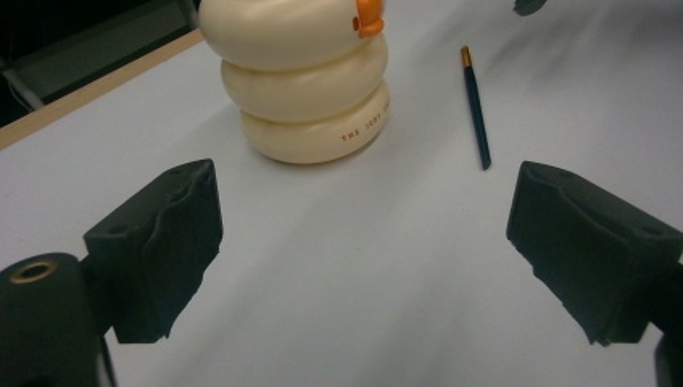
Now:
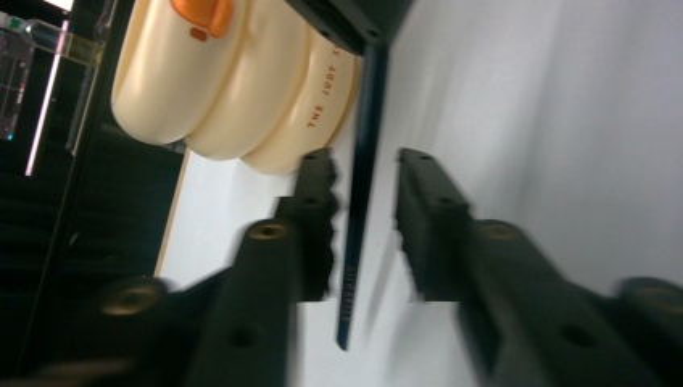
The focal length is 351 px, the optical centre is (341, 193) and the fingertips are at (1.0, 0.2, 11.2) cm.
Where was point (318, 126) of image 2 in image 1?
[346, 142]
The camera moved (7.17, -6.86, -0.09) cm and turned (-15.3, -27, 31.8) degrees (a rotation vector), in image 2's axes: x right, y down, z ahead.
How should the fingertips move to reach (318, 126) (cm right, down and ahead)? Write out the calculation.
Match in image 1: (346, 142)
Lens distortion: small
Without the rotation = (346, 142) rotated by (15.3, 27, -31.8) degrees = (460, -13)
Disparity in x = 460 − 318 = 142 px
Pixels from centre = 460 − 341 = 119 px
Depth = (focal length × move right − pixels from centre × move ahead) / disparity = (351 × 7.17 − 119 × (-0.09)) / 142 = (2516.67 − (-10.71)) / 142 = 2527.38 / 142 = 17.8 cm
Right of the camera = (x − centre x) × depth / focal length = (318 − 341) × 17.8 / 351 = -1.2 cm
Down from the camera = (y − centre y) × depth / focal length = (126 − 193) × 17.8 / 351 = -3.4 cm
Offset = (right, down, depth) − fingertips = (-1.2, -3.4, 17.8) − (1.0, 0.2, 11.2) = (-2.2, -3.6, 6.6) cm
Would the fingertips close on that exact spot? no
